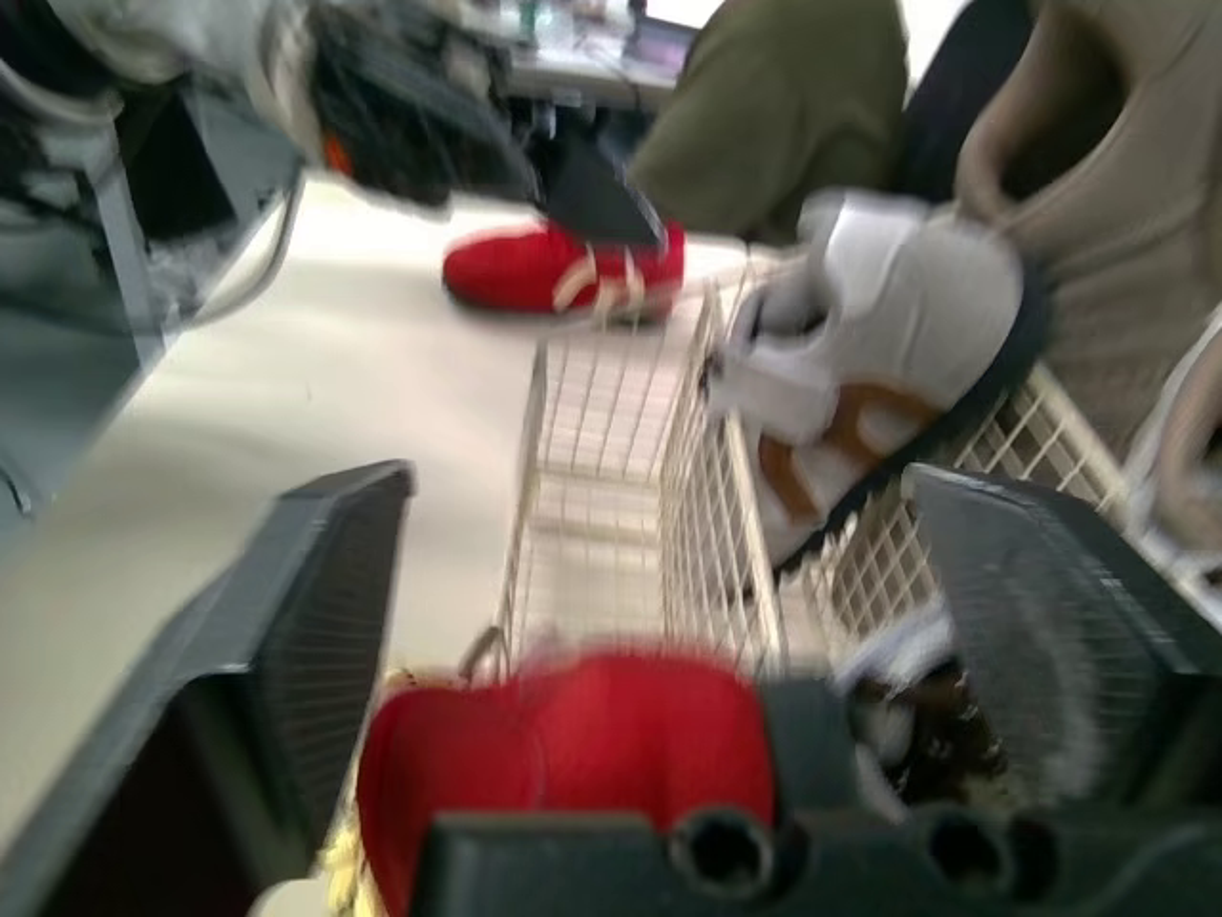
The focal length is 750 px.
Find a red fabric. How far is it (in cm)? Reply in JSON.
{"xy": [659, 736], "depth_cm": 7.7}
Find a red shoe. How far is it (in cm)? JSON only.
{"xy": [537, 272], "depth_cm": 48.7}
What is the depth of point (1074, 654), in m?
0.070
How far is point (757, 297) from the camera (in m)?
0.246
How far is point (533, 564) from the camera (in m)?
0.337
